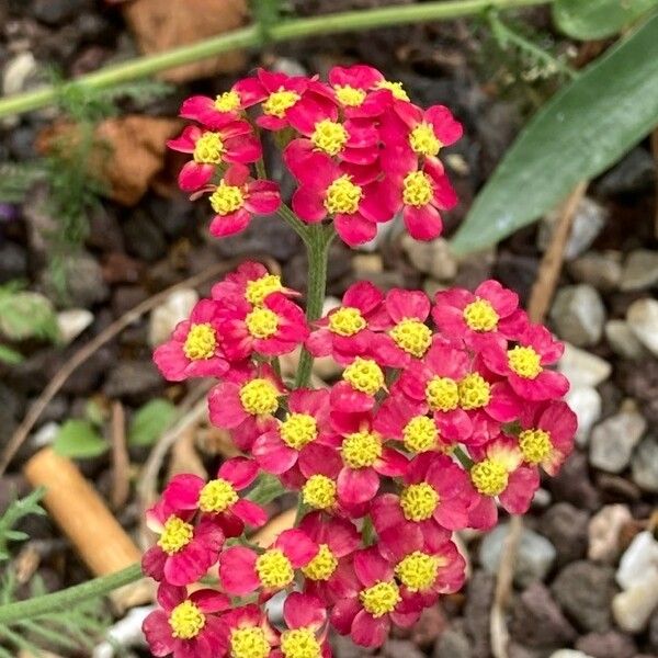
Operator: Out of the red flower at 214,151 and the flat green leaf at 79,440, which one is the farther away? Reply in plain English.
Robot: Between the red flower at 214,151 and the flat green leaf at 79,440, the greater distance from the camera belongs to the flat green leaf.
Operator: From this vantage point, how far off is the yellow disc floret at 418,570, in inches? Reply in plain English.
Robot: The yellow disc floret at 418,570 has a depth from the camera of 5.6 inches.
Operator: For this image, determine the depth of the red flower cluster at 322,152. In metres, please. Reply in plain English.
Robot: The distance from the camera to the red flower cluster at 322,152 is 0.149 metres.
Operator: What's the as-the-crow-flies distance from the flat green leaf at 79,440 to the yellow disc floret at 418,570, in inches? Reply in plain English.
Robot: The flat green leaf at 79,440 and the yellow disc floret at 418,570 sit about 3.1 inches from each other.
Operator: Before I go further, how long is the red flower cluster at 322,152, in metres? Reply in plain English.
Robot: The object referred to as the red flower cluster at 322,152 is roughly 0.022 metres long.
